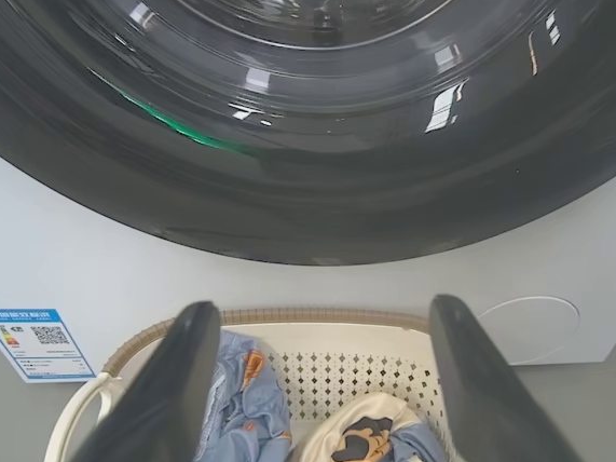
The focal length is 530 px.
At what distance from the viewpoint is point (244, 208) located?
1.049ft

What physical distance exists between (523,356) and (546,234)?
16.7 centimetres

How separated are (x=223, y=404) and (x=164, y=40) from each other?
0.268 metres

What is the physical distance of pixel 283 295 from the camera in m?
0.429

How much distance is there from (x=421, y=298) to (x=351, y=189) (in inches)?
6.38

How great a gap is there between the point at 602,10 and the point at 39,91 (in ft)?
0.942

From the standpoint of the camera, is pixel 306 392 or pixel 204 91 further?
pixel 306 392

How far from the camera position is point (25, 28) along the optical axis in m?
0.261

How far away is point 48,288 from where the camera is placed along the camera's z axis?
0.422 meters

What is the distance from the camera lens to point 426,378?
0.433 meters

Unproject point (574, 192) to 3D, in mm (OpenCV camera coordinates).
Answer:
(156, -22, 301)

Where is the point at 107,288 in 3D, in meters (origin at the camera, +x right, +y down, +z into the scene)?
(-0.156, 0.046, 0.422)

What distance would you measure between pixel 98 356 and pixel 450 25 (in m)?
0.401

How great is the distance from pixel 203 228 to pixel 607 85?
0.787 feet

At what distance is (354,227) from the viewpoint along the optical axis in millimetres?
326

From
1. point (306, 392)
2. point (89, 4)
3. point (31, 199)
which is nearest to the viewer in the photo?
point (89, 4)

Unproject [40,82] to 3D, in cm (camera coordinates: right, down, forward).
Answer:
(-13.6, -7.5, 27.3)

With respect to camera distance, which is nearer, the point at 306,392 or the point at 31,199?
the point at 31,199

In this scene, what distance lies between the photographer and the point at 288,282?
0.419 m

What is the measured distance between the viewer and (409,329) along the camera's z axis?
0.414 metres

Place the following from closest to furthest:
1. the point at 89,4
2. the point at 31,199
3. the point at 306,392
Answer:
the point at 89,4 < the point at 31,199 < the point at 306,392

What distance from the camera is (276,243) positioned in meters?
0.337

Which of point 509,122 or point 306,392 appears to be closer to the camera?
point 509,122
